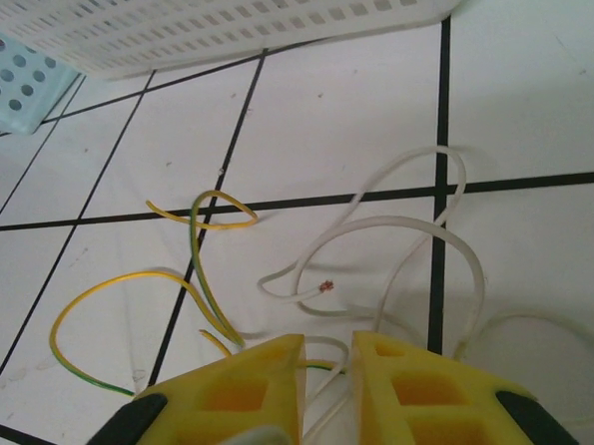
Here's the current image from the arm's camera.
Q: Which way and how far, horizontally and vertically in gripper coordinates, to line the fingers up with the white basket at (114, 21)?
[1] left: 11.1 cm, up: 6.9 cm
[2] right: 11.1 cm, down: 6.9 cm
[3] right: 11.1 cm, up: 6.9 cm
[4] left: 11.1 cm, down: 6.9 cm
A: 1
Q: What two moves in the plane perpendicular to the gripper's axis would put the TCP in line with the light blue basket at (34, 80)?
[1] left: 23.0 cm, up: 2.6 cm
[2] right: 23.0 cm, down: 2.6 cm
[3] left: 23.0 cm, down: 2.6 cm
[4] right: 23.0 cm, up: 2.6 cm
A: 1
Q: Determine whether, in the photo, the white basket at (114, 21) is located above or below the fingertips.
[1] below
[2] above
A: 2
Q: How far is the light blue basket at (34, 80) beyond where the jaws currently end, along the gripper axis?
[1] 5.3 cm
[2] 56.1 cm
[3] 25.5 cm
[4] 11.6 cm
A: 3
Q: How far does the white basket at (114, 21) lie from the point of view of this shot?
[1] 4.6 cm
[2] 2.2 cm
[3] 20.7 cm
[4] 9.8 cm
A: 3
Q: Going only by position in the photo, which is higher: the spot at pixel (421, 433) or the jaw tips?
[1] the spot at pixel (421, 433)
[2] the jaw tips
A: 2
